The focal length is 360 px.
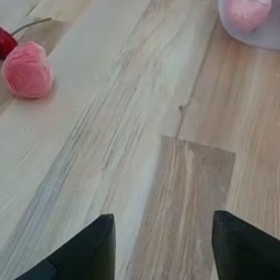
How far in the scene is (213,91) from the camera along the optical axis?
21.8 cm

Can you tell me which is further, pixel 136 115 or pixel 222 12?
pixel 222 12

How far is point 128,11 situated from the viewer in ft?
0.910

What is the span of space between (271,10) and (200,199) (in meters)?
0.132

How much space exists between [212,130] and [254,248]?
123 mm

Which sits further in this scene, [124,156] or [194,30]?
[194,30]

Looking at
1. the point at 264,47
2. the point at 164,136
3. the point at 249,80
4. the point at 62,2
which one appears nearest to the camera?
the point at 164,136

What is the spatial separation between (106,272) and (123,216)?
75mm

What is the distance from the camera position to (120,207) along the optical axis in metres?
0.163

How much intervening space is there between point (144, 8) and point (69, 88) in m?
0.106

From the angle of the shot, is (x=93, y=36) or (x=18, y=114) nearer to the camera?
(x=18, y=114)

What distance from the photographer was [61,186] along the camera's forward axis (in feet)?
0.557

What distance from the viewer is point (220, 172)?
0.582ft

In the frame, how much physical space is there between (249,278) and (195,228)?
0.079 metres

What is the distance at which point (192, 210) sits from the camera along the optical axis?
16.3 centimetres

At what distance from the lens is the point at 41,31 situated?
0.846 feet

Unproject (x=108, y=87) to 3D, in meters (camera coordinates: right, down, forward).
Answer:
(-0.019, -0.032, 0.219)

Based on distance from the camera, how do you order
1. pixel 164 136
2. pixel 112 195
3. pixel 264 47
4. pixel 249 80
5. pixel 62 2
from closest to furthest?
1. pixel 112 195
2. pixel 164 136
3. pixel 249 80
4. pixel 264 47
5. pixel 62 2

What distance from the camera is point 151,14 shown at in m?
0.274

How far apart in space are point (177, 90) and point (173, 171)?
0.061 m

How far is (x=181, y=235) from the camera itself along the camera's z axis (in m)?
0.154

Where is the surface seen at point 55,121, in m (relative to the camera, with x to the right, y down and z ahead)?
(-0.048, -0.010, 0.199)

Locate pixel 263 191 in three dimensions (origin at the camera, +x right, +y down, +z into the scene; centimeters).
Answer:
(5.9, 2.5, 17.0)
